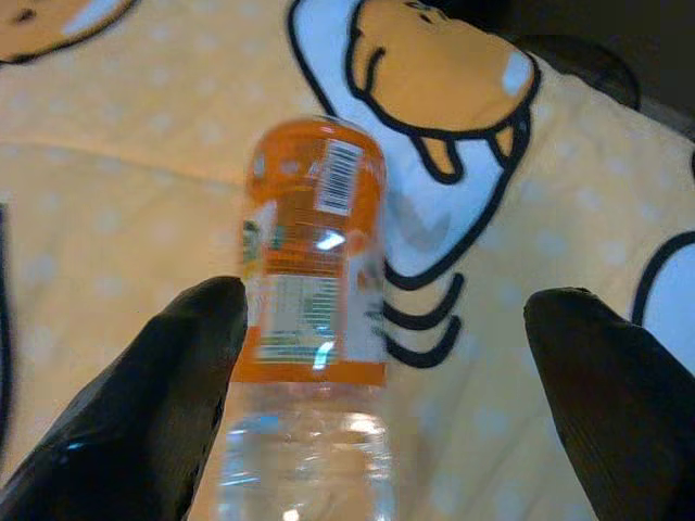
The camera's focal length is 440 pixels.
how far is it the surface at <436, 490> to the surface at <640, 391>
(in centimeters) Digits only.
11.4
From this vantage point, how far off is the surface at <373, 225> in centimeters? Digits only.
18.4
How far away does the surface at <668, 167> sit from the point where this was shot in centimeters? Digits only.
22.8
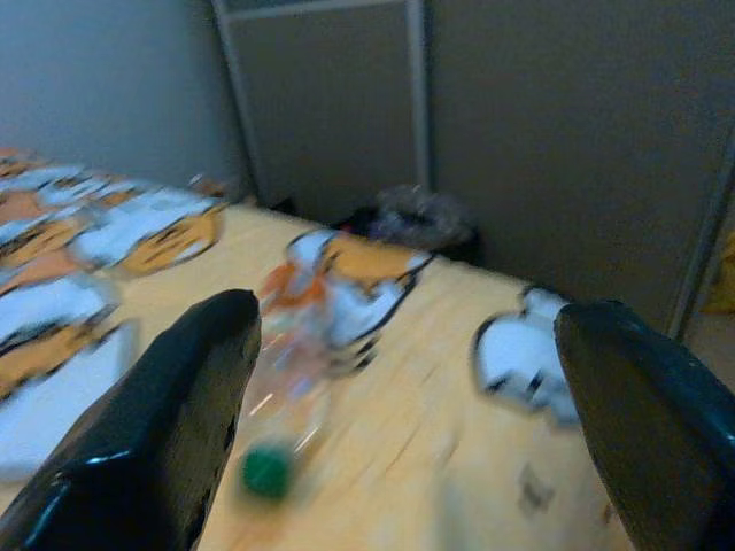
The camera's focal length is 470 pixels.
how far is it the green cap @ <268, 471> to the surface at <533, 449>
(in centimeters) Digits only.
15.1
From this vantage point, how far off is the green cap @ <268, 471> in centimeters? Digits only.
22.9
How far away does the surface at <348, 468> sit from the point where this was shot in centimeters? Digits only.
24.4
